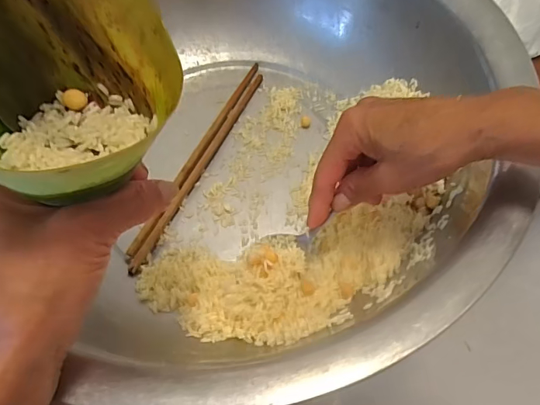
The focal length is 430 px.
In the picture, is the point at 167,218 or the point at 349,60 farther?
the point at 349,60

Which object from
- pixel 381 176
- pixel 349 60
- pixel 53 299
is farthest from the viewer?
pixel 349 60

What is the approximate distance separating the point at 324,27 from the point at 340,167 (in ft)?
0.711

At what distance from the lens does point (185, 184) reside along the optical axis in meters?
0.383

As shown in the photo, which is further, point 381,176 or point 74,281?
point 381,176

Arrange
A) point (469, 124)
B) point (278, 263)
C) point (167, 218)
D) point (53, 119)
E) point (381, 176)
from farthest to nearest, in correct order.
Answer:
point (167, 218) → point (278, 263) → point (381, 176) → point (469, 124) → point (53, 119)

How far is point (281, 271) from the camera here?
0.289m

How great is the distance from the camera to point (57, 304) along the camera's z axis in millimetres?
165

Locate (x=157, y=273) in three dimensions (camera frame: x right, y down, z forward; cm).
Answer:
(-8.7, 5.6, 34.2)

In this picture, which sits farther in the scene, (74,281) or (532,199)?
(532,199)

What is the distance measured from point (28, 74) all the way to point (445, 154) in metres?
0.200

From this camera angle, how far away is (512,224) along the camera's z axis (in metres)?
0.232

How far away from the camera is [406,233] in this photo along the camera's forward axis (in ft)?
1.015

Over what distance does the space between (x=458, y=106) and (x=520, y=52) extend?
4.58 inches

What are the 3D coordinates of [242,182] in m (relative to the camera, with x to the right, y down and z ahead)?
(-0.024, -0.018, 0.389)

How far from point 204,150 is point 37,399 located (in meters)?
0.261

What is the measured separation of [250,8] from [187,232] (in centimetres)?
24.4

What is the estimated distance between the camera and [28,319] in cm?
15.8

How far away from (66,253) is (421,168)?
0.590 ft

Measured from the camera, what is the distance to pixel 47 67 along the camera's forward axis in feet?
0.621

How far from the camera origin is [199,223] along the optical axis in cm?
37.1

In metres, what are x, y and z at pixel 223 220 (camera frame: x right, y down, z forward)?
(-0.039, 0.016, 0.371)

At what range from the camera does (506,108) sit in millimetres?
215
